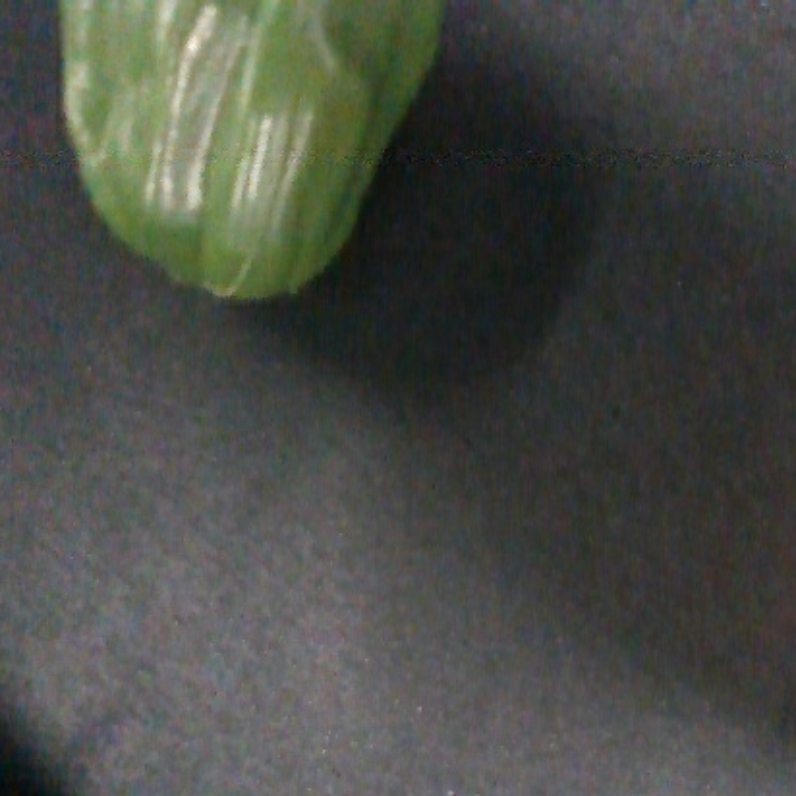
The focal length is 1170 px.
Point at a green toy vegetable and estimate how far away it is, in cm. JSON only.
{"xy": [232, 124], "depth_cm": 14.1}
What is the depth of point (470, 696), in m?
0.18
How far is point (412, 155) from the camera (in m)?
0.18
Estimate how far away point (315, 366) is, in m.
0.18
